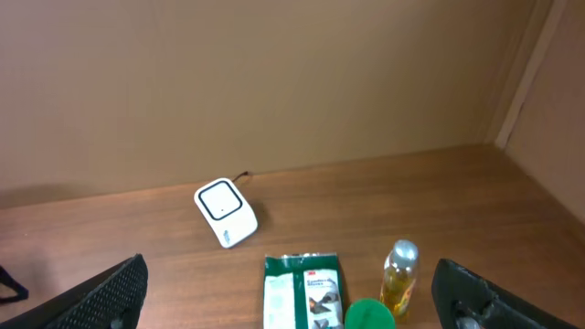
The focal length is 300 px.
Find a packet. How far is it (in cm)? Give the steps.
Position in the image: (303, 291)
Edges: (264, 291), (341, 291)
Span in the image = 341 − 264 = 77 px
Real span ≈ 13.1 cm
Depth = focal length × real span ÷ span in the image = 300 × 13.1 ÷ 77 = 51.0 cm
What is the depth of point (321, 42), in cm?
59.4
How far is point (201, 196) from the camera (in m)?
0.63
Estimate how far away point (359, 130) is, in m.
0.74
